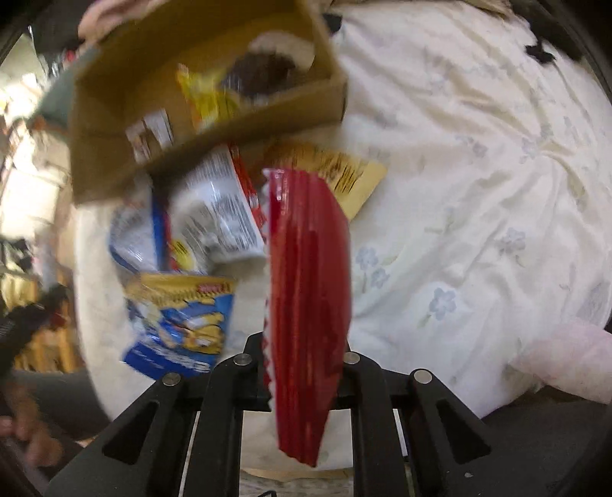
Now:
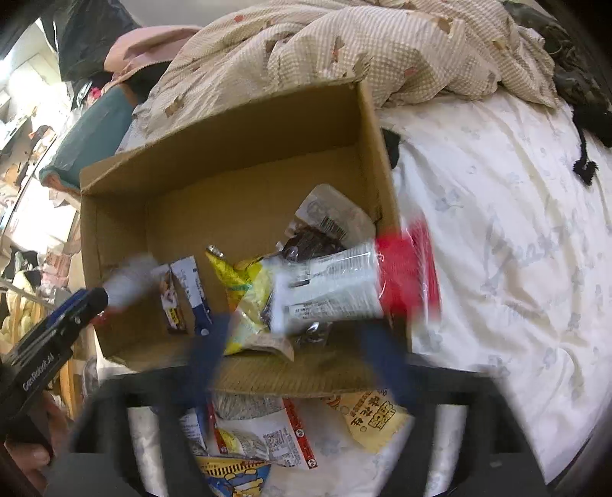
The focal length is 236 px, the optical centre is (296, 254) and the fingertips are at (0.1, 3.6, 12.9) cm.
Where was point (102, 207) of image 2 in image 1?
[91, 89]
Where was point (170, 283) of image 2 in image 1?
[143, 139]
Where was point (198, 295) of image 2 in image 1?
[167, 137]
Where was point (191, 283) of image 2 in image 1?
[162, 129]
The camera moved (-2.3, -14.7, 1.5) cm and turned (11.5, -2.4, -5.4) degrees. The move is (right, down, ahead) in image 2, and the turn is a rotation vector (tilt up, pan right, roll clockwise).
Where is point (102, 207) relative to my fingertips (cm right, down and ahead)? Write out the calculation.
Same point in image 1: (91, 89)
Lens distortion: too large to triangulate
Estimated depth ≈ 19.3 cm
Right of the camera ≈ -21.6 cm
Down from the camera ≈ -5.3 cm
Offset = (right, down, depth) - fingertips = (-21.6, -5.3, 19.3) - (0.1, 3.6, 12.9) = (-21.7, -8.9, 6.4) cm
Would closing now pinch that exact spot? no
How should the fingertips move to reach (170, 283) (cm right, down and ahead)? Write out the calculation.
Same point in image 1: (143, 139)
Lens distortion: too large to triangulate
Estimated depth ≈ 24.4 cm
Right of the camera ≈ -14.6 cm
Down from the camera ≈ 3.4 cm
Offset = (right, down, depth) - fingertips = (-14.6, 3.4, 24.4) - (0.1, 3.6, 12.9) = (-14.7, -0.2, 11.5) cm
Would closing now pinch that exact spot? no
